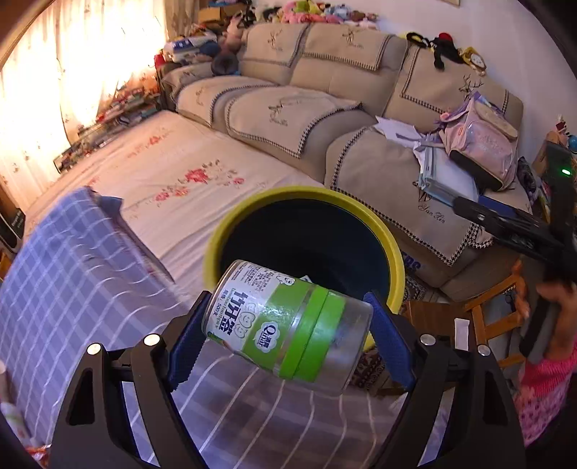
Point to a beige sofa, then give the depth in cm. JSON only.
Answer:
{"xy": [324, 119], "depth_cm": 88.4}

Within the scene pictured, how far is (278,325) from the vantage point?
0.08m

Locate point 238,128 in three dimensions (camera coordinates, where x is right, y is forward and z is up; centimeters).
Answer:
(-27.2, 113.4, 62.1)

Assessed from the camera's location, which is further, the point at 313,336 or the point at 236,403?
the point at 236,403

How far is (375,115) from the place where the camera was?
1089 millimetres

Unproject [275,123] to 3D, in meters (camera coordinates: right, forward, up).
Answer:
(-0.051, 0.957, 0.544)

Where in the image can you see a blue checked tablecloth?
(72, 274)

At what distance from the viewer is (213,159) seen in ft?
3.78

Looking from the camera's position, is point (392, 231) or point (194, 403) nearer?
point (194, 403)

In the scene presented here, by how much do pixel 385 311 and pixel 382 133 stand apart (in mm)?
941

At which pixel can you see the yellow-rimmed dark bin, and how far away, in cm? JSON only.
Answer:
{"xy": [392, 252], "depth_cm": 25.5}

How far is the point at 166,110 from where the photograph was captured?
172.0 cm

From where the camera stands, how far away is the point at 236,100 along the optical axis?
1.10 meters

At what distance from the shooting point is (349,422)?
11.9 centimetres

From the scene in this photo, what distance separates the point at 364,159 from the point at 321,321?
82.0 centimetres

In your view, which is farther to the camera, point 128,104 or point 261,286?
point 128,104

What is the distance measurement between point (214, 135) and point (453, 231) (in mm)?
1452

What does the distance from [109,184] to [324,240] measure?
1403mm

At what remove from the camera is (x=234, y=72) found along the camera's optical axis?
1515 millimetres

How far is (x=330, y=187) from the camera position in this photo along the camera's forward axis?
3.031 ft
